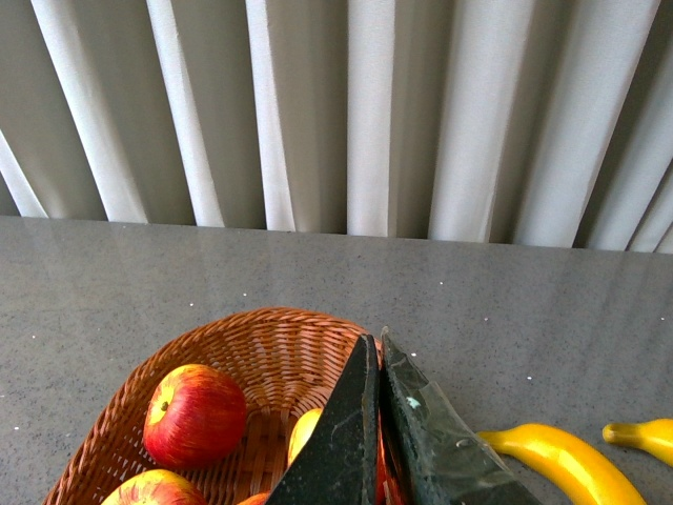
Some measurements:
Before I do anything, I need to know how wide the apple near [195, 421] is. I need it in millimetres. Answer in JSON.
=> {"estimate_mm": 72}
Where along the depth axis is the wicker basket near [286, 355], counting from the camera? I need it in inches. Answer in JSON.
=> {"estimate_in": 15.8}
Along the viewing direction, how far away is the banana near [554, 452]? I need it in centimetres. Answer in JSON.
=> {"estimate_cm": 32.3}
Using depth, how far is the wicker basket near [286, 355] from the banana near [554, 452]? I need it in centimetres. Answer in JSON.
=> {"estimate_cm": 23.9}
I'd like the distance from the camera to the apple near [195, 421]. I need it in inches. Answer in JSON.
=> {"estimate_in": 11.4}
